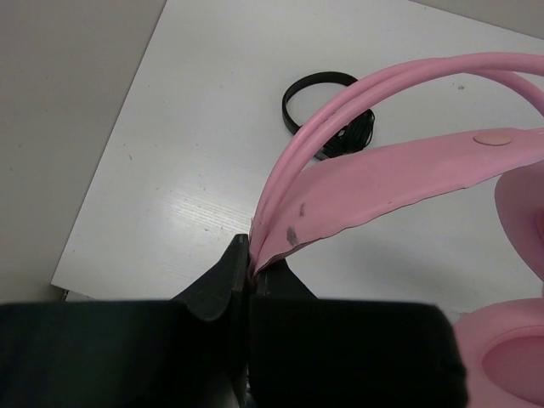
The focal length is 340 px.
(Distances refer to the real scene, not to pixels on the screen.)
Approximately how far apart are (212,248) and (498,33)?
2.185 ft

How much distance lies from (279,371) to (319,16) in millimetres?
709

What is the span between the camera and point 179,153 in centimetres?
57.9

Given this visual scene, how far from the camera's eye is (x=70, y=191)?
1.715 feet

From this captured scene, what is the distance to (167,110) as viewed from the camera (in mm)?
590

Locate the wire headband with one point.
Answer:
(340,140)

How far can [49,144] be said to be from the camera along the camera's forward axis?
0.453 m

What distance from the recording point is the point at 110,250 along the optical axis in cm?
55.1

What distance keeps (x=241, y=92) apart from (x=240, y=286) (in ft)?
1.837

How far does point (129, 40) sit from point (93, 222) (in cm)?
31.3

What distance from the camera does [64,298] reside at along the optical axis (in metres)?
0.552

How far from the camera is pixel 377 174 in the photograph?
0.384 feet

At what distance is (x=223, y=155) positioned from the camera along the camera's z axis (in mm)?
580

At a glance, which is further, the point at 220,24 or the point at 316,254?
the point at 220,24

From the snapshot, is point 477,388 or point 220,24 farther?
point 220,24

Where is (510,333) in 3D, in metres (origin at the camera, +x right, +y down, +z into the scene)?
(0.142, 0.075, 0.196)

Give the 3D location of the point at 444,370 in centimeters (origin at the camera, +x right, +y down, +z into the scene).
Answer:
(1.6, 1.5, 3.0)

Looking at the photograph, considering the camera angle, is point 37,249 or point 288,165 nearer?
point 288,165
